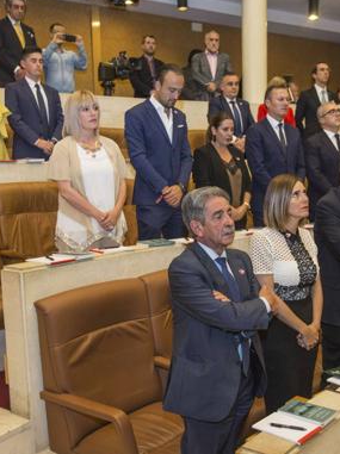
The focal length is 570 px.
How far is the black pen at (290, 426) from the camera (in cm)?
176.8
